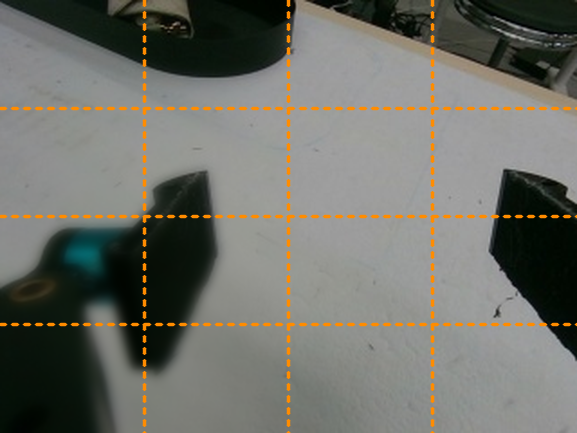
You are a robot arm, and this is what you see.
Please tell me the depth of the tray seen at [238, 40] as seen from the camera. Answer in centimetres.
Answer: 29.0cm
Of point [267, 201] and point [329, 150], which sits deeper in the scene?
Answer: Point [329, 150]
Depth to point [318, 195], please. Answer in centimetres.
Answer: 23.3cm
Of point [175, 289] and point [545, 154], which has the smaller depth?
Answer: Point [175, 289]
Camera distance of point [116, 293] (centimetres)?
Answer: 7.4cm
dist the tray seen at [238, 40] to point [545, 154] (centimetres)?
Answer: 24.6cm
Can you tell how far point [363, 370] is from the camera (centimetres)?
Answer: 16.7cm
